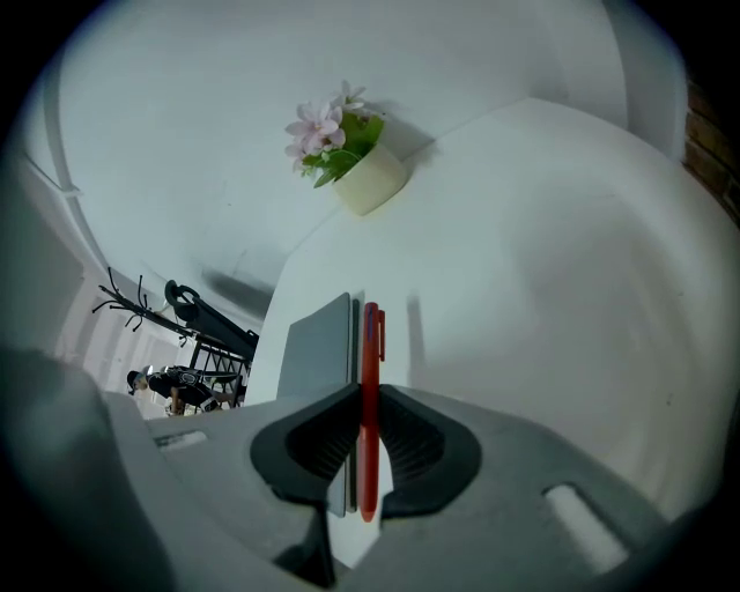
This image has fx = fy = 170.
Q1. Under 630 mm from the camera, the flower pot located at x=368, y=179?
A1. Yes

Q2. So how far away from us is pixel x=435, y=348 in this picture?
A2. Approximately 126 mm

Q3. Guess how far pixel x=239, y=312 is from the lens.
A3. Approximately 1116 mm

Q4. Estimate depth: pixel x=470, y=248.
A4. Approximately 142 mm

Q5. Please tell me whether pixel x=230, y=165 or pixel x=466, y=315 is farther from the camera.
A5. Pixel x=230, y=165

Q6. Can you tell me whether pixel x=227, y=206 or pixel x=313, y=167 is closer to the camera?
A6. Pixel x=313, y=167

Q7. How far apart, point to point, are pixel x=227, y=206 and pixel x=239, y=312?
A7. Approximately 961 mm

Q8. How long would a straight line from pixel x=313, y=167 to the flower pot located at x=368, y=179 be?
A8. Approximately 89 mm

